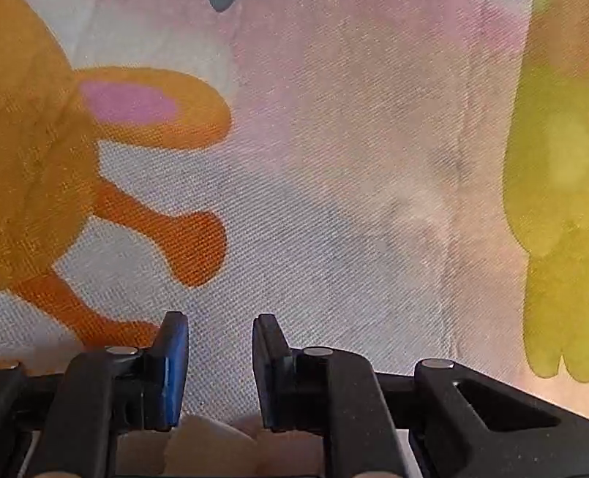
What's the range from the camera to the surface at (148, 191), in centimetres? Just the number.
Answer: 19.1
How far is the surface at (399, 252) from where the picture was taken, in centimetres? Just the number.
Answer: 24.2
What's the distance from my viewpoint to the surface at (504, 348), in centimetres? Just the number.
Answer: 25.1
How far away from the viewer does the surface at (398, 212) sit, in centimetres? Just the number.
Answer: 24.7
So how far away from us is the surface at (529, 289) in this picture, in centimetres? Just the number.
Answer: 25.9
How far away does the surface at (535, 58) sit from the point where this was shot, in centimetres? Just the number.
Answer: 24.1
